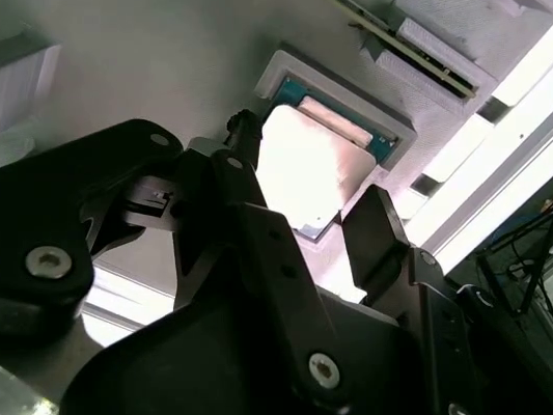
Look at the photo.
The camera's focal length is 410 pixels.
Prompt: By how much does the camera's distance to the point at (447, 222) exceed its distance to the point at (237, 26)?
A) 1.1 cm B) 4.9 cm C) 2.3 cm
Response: B

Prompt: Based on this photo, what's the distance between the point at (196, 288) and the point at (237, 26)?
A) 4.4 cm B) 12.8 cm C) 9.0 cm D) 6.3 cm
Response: C

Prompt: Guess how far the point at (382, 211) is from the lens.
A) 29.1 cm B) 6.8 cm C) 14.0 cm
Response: C

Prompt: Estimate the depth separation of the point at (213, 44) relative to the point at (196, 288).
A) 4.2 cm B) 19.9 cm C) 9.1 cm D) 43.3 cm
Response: A

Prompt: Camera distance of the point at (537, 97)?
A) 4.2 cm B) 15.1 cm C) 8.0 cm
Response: B

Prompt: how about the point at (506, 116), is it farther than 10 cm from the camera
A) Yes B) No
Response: A

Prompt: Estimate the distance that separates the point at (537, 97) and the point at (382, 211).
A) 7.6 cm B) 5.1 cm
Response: A

